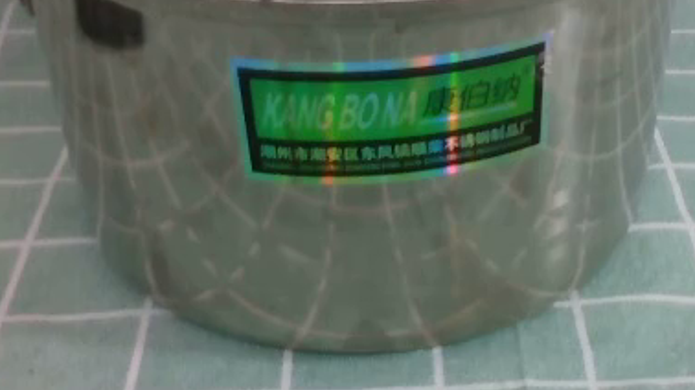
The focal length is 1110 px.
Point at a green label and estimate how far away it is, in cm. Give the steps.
Pixel: (390, 107)
Edge pixels: (242, 123), (541, 105)
Apparent size = √((541 − 242)² + (123 − 105)²) = 300 px
Physical size ≈ 8.4 cm
Distance from the camera = focal length × physical size / apparent size = 1110 × 8.4 / 300 = 31.1 cm
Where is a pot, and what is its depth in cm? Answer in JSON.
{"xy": [361, 142], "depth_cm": 30.6}
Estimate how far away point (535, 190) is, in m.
0.34
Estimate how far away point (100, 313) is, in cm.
38.4
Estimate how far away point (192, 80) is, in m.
0.30
